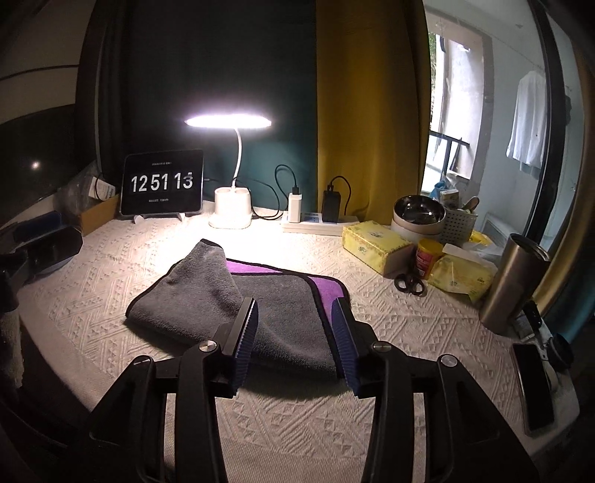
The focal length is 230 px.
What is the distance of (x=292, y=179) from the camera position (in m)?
0.562

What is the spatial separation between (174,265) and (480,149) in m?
2.464

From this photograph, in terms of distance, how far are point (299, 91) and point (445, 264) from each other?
18.91 inches

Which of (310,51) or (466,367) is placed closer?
(466,367)

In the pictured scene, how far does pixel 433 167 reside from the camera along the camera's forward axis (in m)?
1.980

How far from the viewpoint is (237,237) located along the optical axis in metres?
0.495

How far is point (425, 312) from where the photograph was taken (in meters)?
0.313

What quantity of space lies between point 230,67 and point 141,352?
61.0 centimetres

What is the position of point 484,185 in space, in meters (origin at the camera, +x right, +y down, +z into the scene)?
(1.882, -0.564, 1.652)

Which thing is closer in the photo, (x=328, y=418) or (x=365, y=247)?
(x=328, y=418)

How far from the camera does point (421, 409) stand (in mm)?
174

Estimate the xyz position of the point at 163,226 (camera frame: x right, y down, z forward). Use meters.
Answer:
(-0.331, -0.039, 0.506)

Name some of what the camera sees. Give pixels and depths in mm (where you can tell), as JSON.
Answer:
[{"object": "towel", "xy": [222, 297], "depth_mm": 282}, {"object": "phone", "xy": [531, 382]}, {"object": "steel tumbler", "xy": [513, 282]}]

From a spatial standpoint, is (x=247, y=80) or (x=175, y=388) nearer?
(x=175, y=388)

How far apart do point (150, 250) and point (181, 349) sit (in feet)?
0.881

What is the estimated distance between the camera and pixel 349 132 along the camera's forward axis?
1.591 ft

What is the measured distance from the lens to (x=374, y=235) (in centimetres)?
43.0

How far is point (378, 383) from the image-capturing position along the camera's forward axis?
0.212 feet
